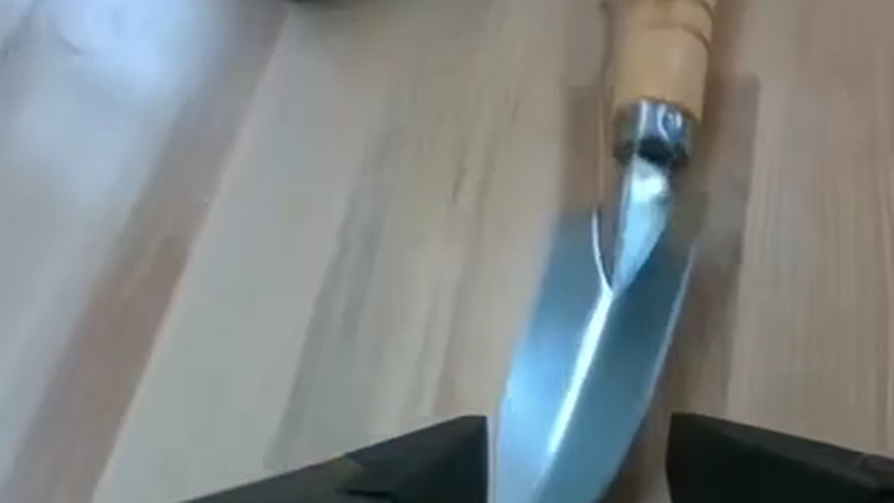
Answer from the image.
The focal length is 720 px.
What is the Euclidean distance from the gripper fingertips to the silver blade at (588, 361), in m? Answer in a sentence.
The gap between the jaw tips and the silver blade at (588, 361) is about 0.018 metres.
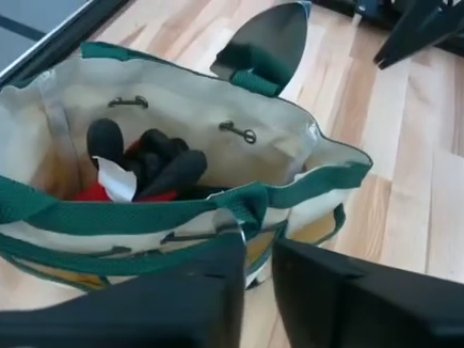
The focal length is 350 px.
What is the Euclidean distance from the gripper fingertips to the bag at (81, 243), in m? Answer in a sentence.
The gap between the jaw tips and the bag at (81, 243) is about 0.089 metres.
